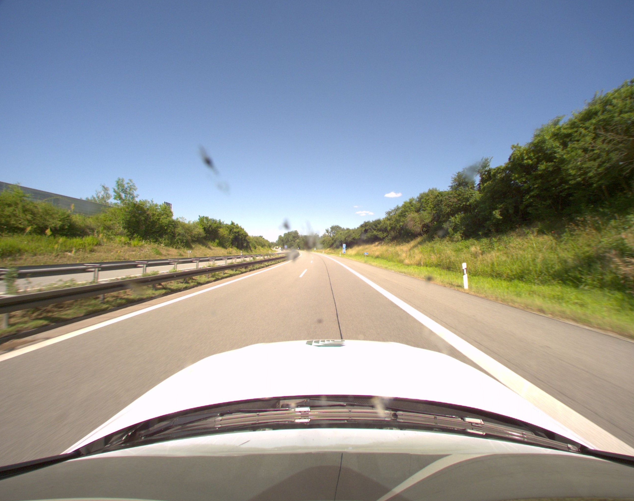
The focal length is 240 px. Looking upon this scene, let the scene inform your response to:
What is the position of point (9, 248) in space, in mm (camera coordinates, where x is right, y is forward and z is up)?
(-23058, 18506, 158)

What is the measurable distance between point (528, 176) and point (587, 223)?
14.1 feet

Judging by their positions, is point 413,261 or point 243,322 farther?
point 413,261

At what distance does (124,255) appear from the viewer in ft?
93.8

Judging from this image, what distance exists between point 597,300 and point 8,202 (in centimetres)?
3738

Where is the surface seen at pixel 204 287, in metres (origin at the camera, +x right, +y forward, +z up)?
(-5.04, 10.89, -1.67)

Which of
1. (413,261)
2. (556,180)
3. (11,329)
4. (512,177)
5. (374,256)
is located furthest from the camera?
(374,256)

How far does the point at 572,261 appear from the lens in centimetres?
871

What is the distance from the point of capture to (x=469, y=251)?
1564 centimetres

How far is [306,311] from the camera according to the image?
609 cm

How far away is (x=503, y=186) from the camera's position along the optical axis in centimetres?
1605

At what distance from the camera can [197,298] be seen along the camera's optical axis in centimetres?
840

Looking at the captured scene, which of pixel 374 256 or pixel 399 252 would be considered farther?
pixel 374 256

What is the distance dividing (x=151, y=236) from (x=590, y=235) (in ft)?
147

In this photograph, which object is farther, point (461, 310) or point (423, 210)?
point (423, 210)

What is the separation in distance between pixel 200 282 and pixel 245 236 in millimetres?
70423

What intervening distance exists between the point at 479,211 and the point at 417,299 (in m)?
17.6

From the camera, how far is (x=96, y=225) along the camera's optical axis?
29.2m

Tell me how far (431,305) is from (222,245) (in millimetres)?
62160

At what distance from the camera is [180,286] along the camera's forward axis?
1040 cm

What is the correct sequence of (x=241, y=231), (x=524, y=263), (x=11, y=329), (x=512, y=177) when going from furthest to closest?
(x=241, y=231) → (x=512, y=177) → (x=524, y=263) → (x=11, y=329)

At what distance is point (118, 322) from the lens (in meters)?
5.68

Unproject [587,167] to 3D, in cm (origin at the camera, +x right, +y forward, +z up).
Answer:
(1276, 1097, 387)
